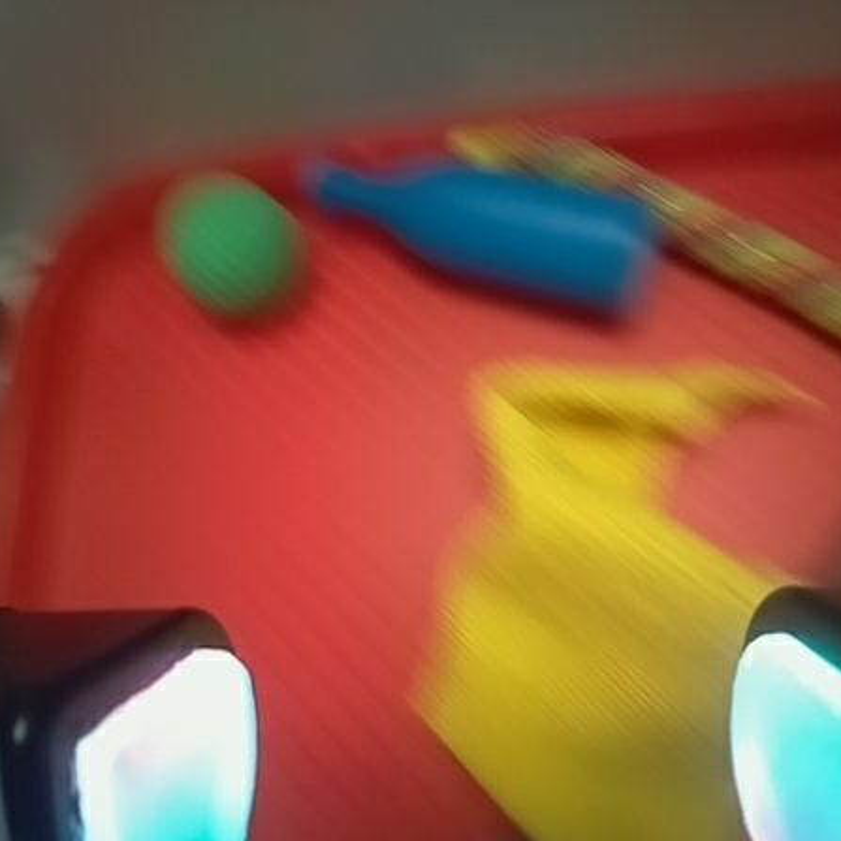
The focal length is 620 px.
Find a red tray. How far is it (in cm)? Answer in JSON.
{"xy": [277, 476], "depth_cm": 19.2}
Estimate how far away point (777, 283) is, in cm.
17.8
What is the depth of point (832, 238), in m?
0.187
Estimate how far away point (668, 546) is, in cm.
12.2
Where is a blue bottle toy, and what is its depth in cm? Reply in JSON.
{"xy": [554, 241], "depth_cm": 17.3}
